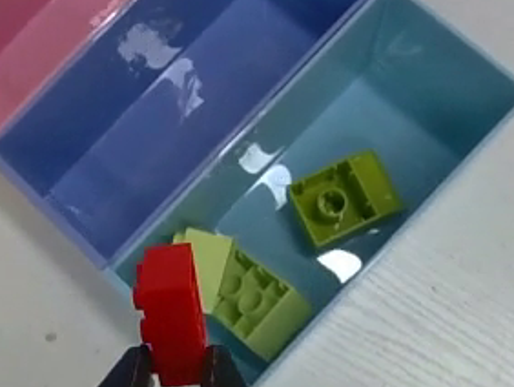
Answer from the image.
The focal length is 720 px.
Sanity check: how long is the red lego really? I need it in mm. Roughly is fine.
The real-world length of the red lego comes to approximately 27mm.
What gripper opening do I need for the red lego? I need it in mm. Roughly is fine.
For the red lego, the width is 12mm.
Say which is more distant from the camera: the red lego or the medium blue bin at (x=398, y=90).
Between the medium blue bin at (x=398, y=90) and the red lego, the one that lies farther from the camera is the medium blue bin.
